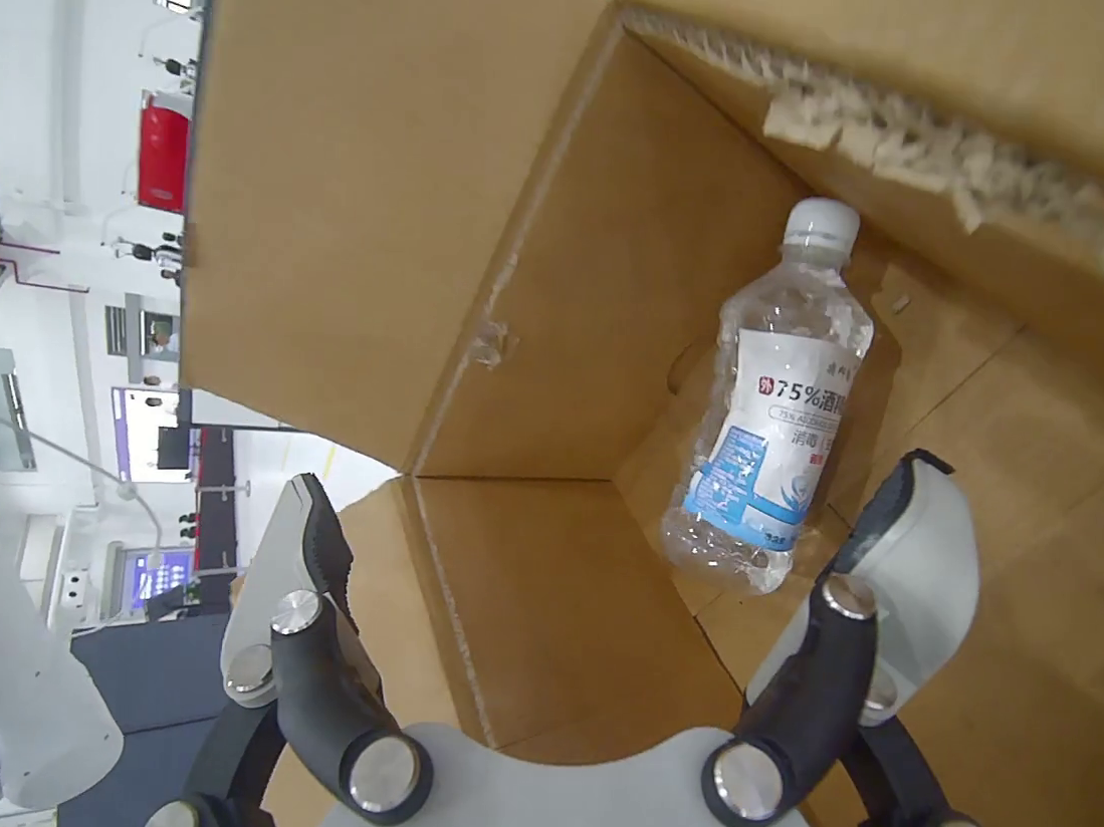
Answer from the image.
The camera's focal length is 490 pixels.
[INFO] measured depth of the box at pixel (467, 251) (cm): 19.7
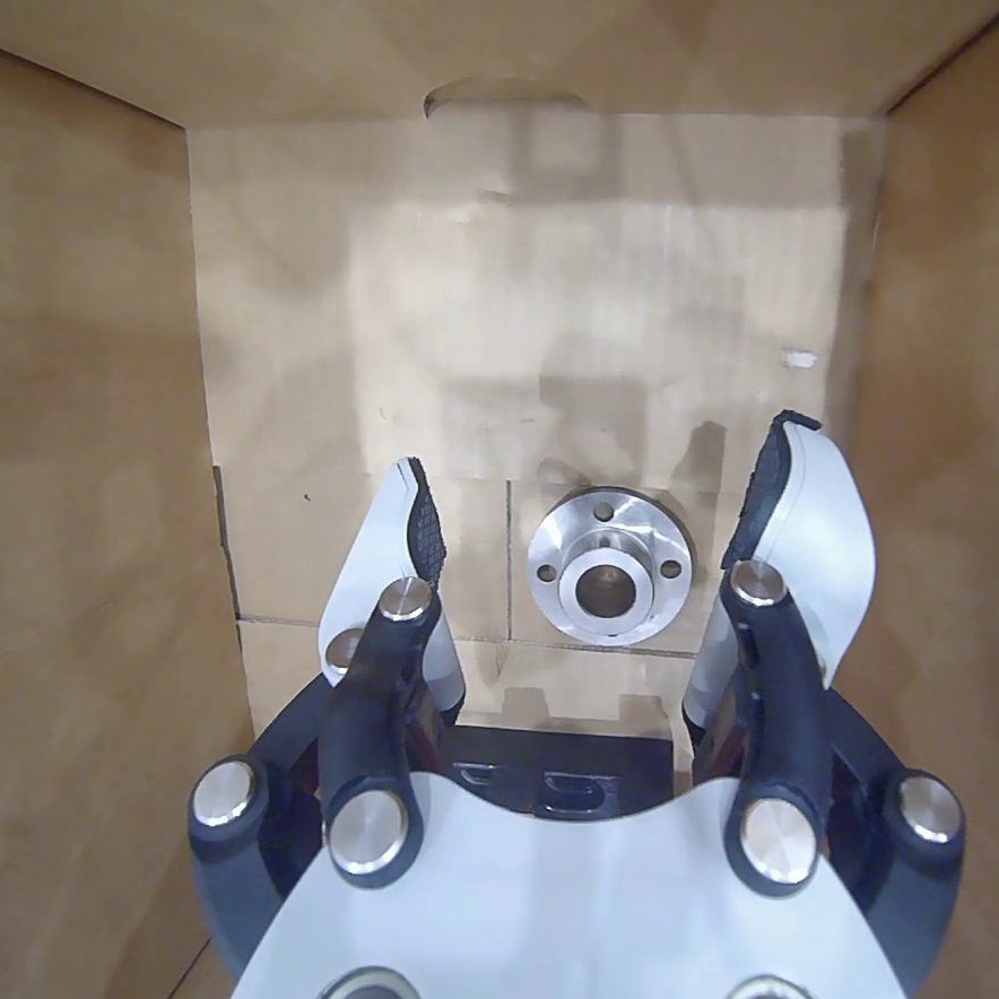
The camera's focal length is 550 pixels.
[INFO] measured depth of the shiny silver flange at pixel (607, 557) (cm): 17.3
